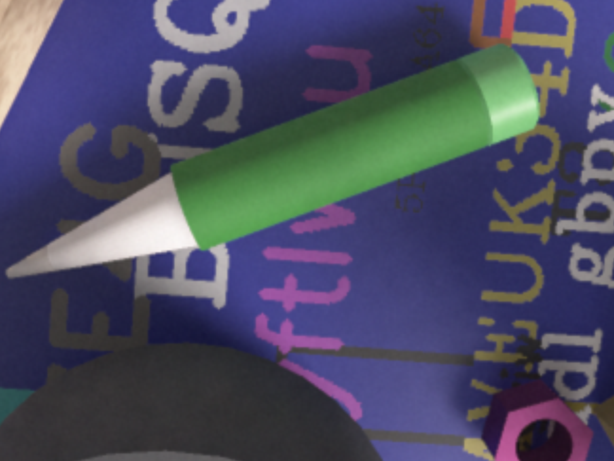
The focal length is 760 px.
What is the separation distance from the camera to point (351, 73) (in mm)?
163

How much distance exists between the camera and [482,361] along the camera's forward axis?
0.180m

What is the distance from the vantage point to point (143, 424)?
136 millimetres

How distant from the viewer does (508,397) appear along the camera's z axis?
178 millimetres

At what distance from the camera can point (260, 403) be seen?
15.2cm

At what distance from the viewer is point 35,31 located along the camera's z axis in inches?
5.75

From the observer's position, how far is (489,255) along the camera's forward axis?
0.573 feet
